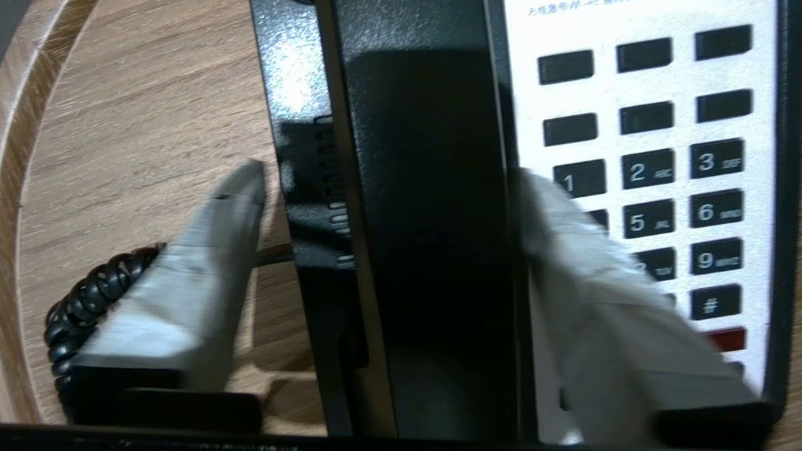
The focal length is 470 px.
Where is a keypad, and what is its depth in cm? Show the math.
Pixel: (650, 165)
Endpoints: (622, 173), (673, 165)
Size in the image = √((673 - 622)² + (173 - 165)²) = 52 px
Actual size ≈ 1.5 cm
Distance from the camera = focal length × actual size / size in the image = 470 × 1.5 / 52 = 13.6 cm
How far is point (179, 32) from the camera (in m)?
0.188
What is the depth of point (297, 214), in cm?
11.3
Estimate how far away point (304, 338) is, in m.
0.190
